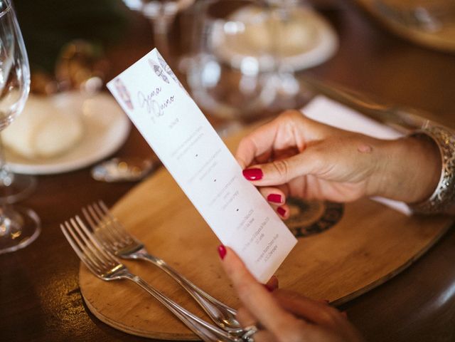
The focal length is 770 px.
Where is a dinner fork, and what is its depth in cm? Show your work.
Pixel: (138, 251)
Endpoints: (82, 208), (244, 332)
Apparent size = √((244 - 82)² + (332 - 208)²) = 204 px
Physical size ≈ 17.4 cm
Depth = focal length · physical size / apparent size = 770 · 17.4 / 204 = 65.7 cm
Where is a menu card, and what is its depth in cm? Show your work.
Pixel: (201, 164)
Endpoints: (129, 68), (278, 266)
Apparent size = √((278 - 129)² + (266 - 68)²) = 248 px
Physical size ≈ 18.7 cm
Depth = focal length · physical size / apparent size = 770 · 18.7 / 248 = 58.1 cm
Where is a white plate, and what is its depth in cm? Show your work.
Pixel: (92, 142)
Endpoints: (13, 172), (121, 110)
Apparent size = √((121 - 13)² + (172 - 110)²) = 125 px
Physical size ≈ 13.2 cm
Depth = focal length · physical size / apparent size = 770 · 13.2 / 125 = 81.3 cm
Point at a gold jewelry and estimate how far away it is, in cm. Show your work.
Pixel: (446, 172)
Endpoints: (437, 213), (443, 127)
Apparent size = √((443 - 437)² + (213 - 127)²) = 86 px
Physical size ≈ 7.7 cm
Depth = focal length · physical size / apparent size = 770 · 7.7 / 86 = 68.9 cm
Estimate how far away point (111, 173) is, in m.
0.774
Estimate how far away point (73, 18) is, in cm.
107.0
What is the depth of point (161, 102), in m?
0.566
